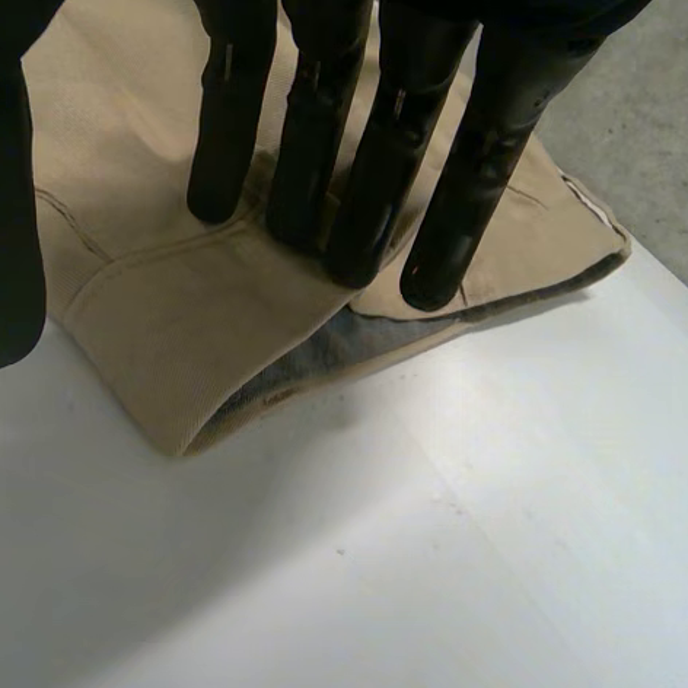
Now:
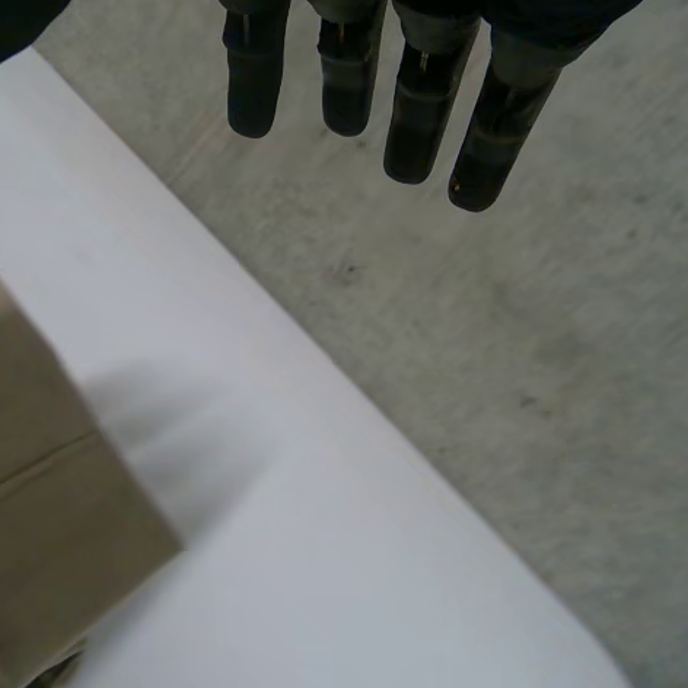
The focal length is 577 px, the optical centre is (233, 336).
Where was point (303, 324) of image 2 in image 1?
[645, 241]
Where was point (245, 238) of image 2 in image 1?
[583, 157]
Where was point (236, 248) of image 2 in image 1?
[572, 168]
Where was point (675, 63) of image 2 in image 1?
out of view
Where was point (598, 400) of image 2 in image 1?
out of view
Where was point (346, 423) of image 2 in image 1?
out of view
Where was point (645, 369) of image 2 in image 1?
out of view
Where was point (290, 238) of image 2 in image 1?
[638, 154]
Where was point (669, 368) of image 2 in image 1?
out of view
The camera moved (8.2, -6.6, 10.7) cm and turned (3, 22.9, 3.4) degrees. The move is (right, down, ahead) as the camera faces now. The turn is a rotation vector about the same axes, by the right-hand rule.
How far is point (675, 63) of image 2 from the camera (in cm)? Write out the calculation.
In image 1: out of view, so can't triangulate
Estimated depth: about 44.2 cm
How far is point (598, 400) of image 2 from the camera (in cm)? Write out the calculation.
In image 1: out of view, so can't triangulate
Estimated depth: about 49.6 cm
